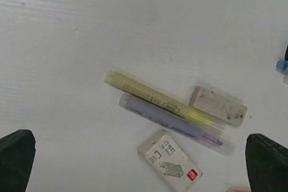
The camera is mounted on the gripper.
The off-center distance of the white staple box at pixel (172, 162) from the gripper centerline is 24 millimeters right.
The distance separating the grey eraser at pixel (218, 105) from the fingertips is 184 millimeters.
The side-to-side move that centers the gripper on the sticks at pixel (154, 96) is 8 millimeters right.
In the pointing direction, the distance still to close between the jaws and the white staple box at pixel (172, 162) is 69 millimeters.
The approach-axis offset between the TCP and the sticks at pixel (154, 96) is 113 millimeters.
